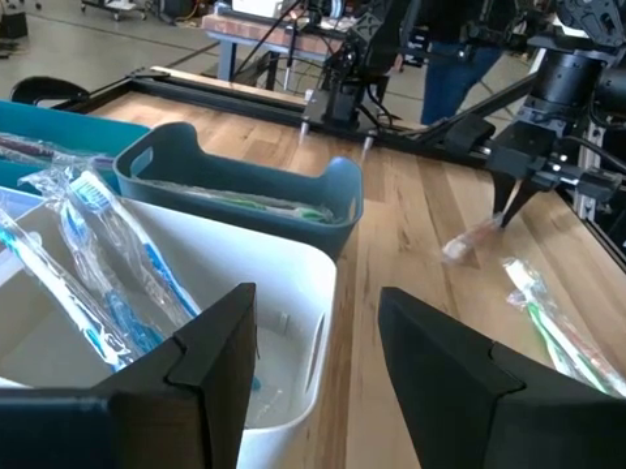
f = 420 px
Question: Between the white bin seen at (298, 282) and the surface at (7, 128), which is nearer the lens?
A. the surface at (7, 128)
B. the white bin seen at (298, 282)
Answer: B. the white bin seen at (298, 282)

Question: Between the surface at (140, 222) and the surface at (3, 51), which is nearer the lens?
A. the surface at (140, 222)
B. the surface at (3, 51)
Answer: A. the surface at (140, 222)

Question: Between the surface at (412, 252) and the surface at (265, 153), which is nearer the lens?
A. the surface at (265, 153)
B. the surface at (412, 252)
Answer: B. the surface at (412, 252)

